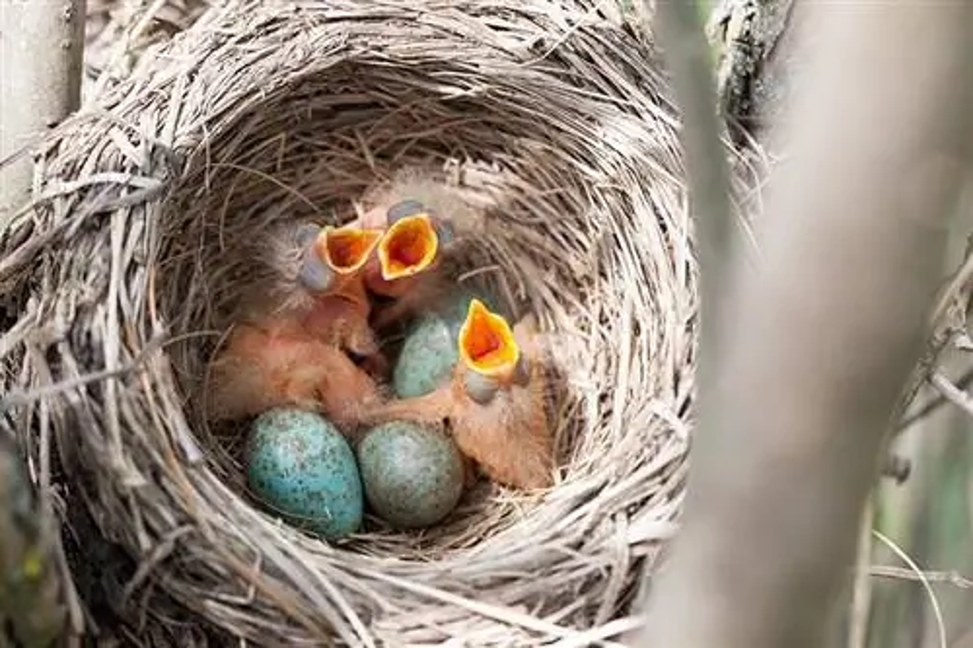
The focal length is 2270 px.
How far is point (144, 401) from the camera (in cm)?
38.2
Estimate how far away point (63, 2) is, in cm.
42.4
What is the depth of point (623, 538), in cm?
38.8
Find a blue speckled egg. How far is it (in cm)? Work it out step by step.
Location: (306, 471)
Edge pixels: (261, 415), (353, 532)
Size in the image = sqrt((353 - 261)^2 + (532 - 415)^2) = 149 px
True size ≈ 2.8 cm
Distance from the camera = focal length * true size / size in the image = 2270 * 2.8 / 149 = 42.7 cm
